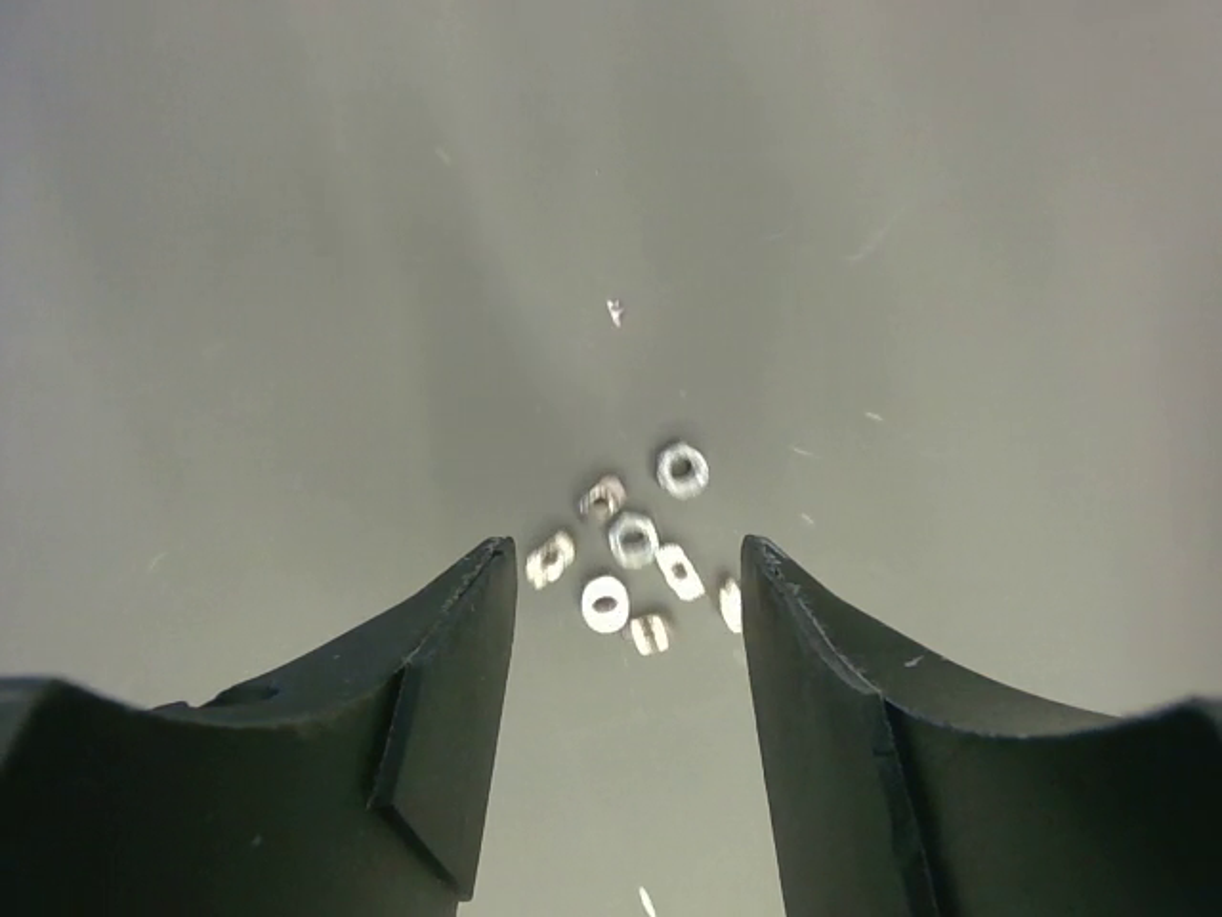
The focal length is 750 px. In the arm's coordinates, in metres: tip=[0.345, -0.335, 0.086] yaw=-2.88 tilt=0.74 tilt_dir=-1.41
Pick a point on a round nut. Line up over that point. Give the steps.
Round nut: at (680, 463)
Going straight down, the gripper lands at: (607, 498)
Gap right in the picture ≈ 0.021 m
Gap up in the picture ≈ 0.009 m
Picture right, in the arm's axes = (cos(yaw), sin(yaw)) = (cos(-2.88), sin(-2.88)) = (-0.966, -0.259)
Picture up, in the arm's axes = (-sin(yaw), cos(yaw)) = (0.259, -0.966)
Move = gap right × picture right + gap up × picture up = 0.021 × (-0.966, -0.259) + 0.009 × (0.259, -0.966) = (-0.018, -0.014) m
Goal = tip + move = (0.345, -0.335) + (-0.018, -0.014) = (0.327, -0.349) m
Distance to move = √((-0.018)² + (-0.014)²) = 0.023 m
Lined up already (within 0.02 m)? 0.023 ≥ 0.02, so no
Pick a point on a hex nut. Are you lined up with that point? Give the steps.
Hex nut: at (554, 554)
Going straight down, the gripper lands at: (607, 498)
Gap right in the picture ≈ -0.015 m
Gap up in the picture ≈ -0.017 m
Picture right, in the arm's axes = (cos(yaw), sin(yaw)) = (cos(-2.88), sin(-2.88)) = (-0.966, -0.259)
Picture up, in the arm's axes = (-sin(yaw), cos(yaw)) = (0.259, -0.966)
Move = gap right × picture right + gap up × picture up = -0.015 × (-0.966, -0.259) + (-0.017) × (0.259, -0.966) = (0.010, 0.020) m
Goal = tip + move = (0.345, -0.335) + (0.010, 0.020) = (0.355, -0.315) m
Distance to move = √(0.010² + 0.020²) = 0.022 m
Lined up (within 0.02 m)? 0.022 ≥ 0.02, so no
